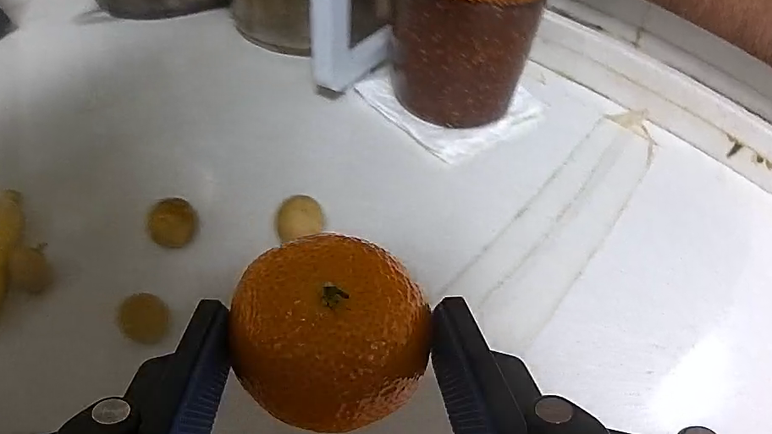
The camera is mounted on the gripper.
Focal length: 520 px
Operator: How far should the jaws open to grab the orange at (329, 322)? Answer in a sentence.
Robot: From the image, the width of the orange at (329, 322) is estimated at 4.4 centimeters.
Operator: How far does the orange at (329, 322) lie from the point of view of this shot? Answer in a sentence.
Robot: The estimated depth of the orange at (329, 322) from the camera is 10.3 centimeters.
